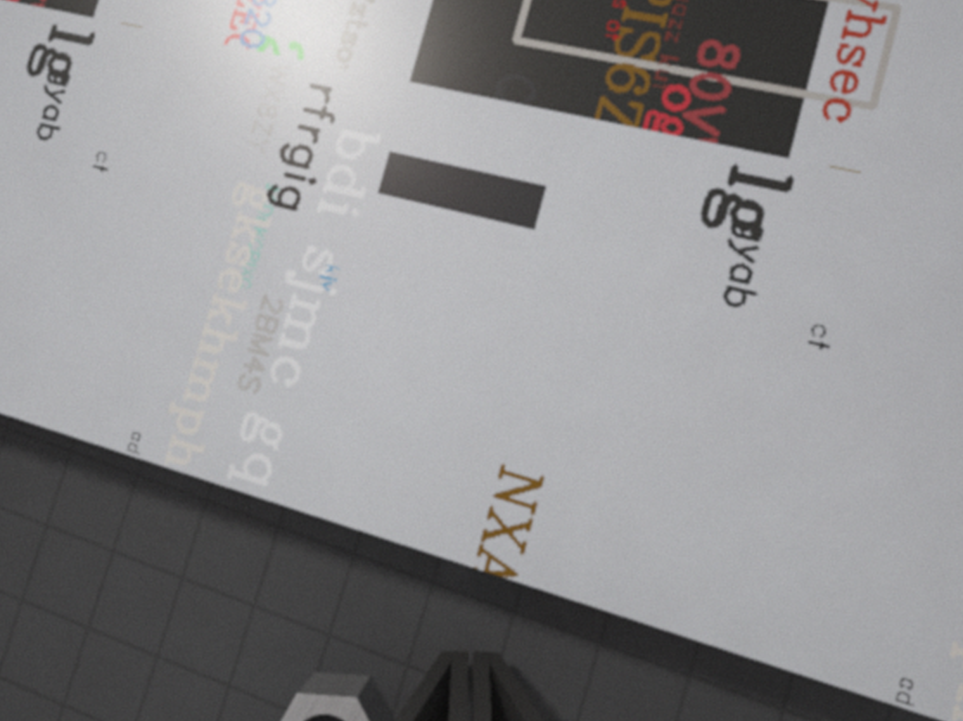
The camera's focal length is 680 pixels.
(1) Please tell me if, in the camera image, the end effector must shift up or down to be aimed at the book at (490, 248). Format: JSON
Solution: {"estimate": "up"}
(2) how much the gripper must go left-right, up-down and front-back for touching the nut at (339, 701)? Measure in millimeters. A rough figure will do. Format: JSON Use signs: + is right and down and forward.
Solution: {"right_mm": -19, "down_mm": 2, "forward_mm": -2}
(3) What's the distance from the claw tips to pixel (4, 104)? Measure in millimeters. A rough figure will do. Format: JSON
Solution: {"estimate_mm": 115}
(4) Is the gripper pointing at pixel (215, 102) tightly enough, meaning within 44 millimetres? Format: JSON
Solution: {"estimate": false}
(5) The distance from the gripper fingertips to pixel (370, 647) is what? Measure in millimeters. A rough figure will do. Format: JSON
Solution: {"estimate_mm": 17}
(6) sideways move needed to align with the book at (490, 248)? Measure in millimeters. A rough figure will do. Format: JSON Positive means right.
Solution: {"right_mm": 2}
